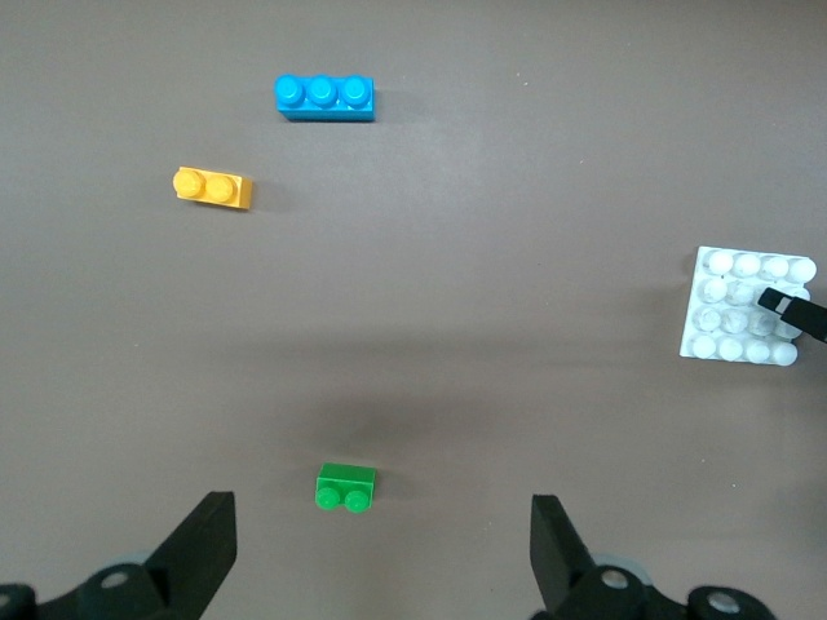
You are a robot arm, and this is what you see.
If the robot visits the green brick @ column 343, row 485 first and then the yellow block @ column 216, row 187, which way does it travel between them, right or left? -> Left
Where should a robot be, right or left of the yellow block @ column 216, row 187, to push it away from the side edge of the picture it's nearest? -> Left
